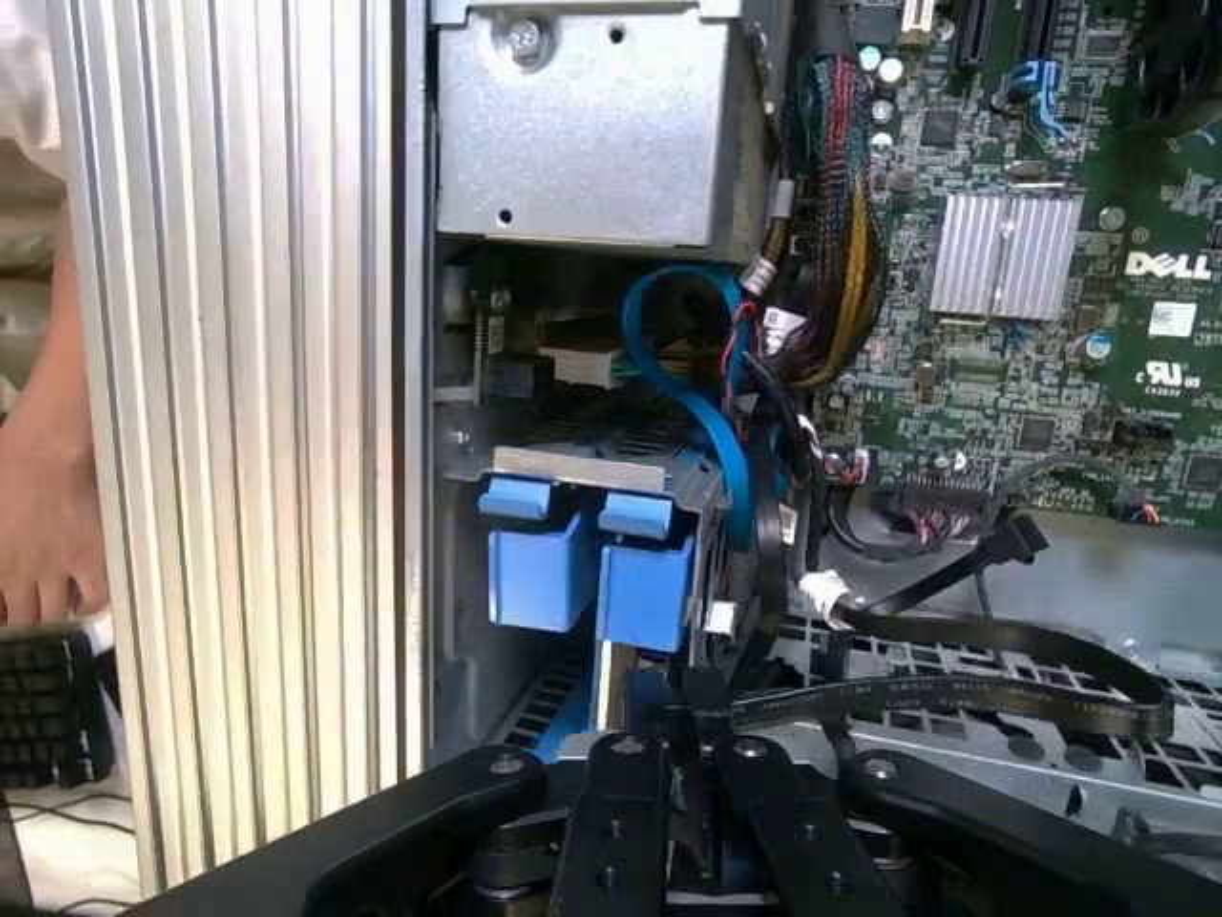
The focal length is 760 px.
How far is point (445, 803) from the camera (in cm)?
9.8
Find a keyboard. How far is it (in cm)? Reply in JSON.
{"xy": [48, 709], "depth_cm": 58.6}
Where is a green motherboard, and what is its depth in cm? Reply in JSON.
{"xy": [1032, 251], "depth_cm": 26.0}
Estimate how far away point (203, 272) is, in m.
0.380
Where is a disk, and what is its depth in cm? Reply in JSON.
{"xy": [545, 554], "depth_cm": 19.2}
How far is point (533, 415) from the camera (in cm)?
23.4
